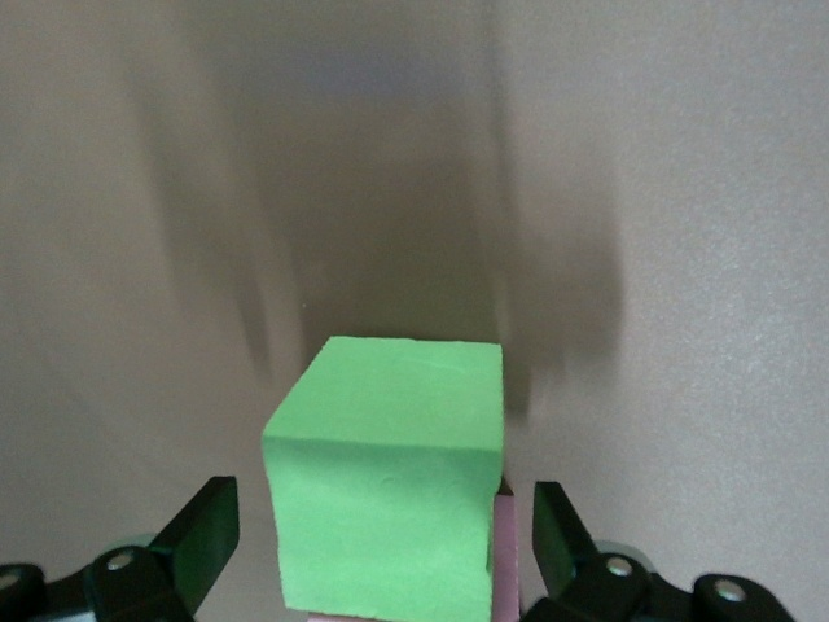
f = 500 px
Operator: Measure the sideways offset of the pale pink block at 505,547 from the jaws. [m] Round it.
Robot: 0.04 right
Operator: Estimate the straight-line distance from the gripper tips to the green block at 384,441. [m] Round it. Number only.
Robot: 0.06
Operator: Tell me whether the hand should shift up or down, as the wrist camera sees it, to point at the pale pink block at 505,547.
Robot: down
